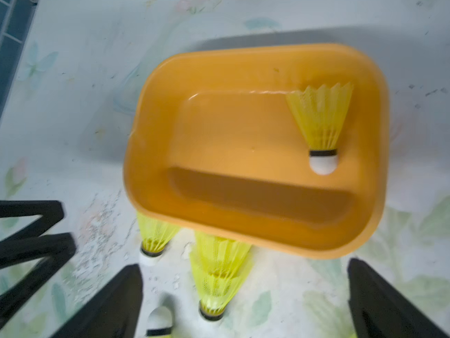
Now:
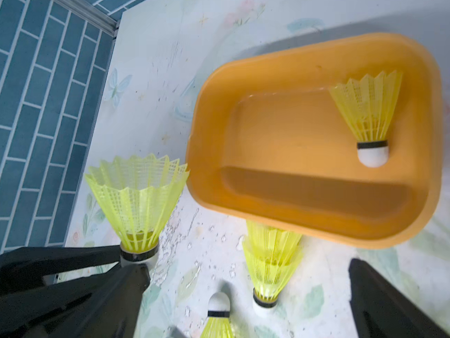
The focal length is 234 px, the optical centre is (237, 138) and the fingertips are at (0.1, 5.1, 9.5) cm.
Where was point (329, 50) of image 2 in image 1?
[288, 55]
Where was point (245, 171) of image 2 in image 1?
[194, 173]
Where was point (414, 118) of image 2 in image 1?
[361, 130]
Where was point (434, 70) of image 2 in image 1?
[383, 86]
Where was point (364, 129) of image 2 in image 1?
[317, 137]
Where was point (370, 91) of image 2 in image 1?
[326, 100]
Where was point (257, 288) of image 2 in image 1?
[204, 301]
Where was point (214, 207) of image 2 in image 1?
[156, 215]
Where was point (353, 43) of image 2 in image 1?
[311, 51]
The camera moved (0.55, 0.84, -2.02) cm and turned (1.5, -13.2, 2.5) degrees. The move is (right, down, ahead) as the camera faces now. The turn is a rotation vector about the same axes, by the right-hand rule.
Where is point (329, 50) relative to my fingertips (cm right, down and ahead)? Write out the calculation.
In image 1: (288, 55)
Lens distortion: small
With the camera's turn undone = (288, 55) rotated by (-1.5, 13.2, -2.5) degrees = (344, 52)
Disparity in x = 344 - 329 = 15 px
Pixels from centre = 344 - 237 = 107 px
Depth = (focal length * move right - pixels from centre * move ahead) / disparity = (234 * 0.55 - 107 * (-2.02)) / 15 = (128.7 - (-216.14)) / 15 = 344.84 / 15 = 23.0 cm
Right of the camera: about 9.1 cm
Down from the camera: about -8.0 cm
From the fingertips = (right, down, depth) - fingertips = (9.1, -8.0, 23.0) - (0.1, 5.1, 9.5) = (9.0, -13.1, 13.5) cm
Between the fingers? no
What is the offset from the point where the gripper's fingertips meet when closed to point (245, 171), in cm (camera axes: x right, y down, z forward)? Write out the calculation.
In image 1: (194, 173)
Lens distortion: small
With the camera's turn undone = (194, 173) rotated by (-1.5, 13.2, -2.5) degrees = (250, 179)
Disparity in y = 179 - 171 = 8 px, too small to triangulate
Depth by eye: about 31.6 cm
Right of the camera: about 1.1 cm
Down from the camera: about 4.1 cm
From the fingertips = (right, down, depth) - fingertips = (1.1, 4.1, 31.6) - (0.1, 5.1, 9.5) = (1.0, -1.0, 22.1) cm
Between the fingers? no
